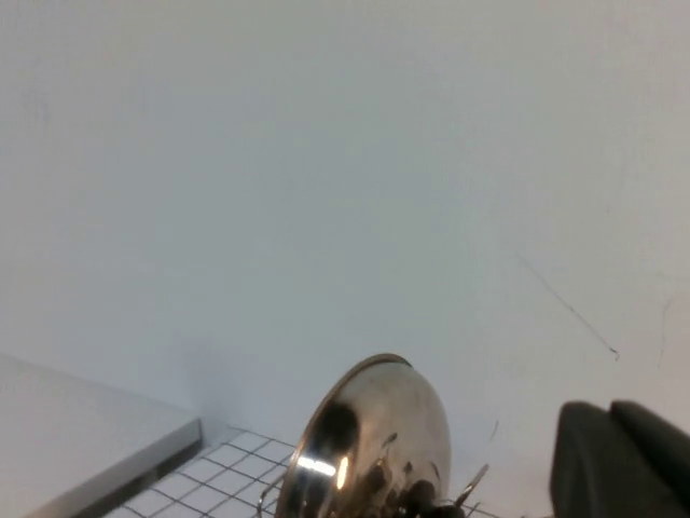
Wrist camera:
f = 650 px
[request] Could you estimate how far the lid at [377, 442] is from the camera (centimetres)?
[reply] 44.2 centimeters.
[request] Is the spot at [490, 110] more in the foreground than the spot at [454, 394]? Write 1 for yes and 0 for no.
[reply] 1
[request] For this image, determine the depth of the spot at [651, 244]. Measure in centimetres.
[reply] I'd say 51.4 centimeters.
[request] Do you think the spot at [583, 463] or the spot at [256, 51] is closer to the camera?
[reply] The spot at [583, 463] is closest.
[request] Range to the spot at [625, 97] (centimetres)?
[reply] Estimated at 49.5 centimeters.
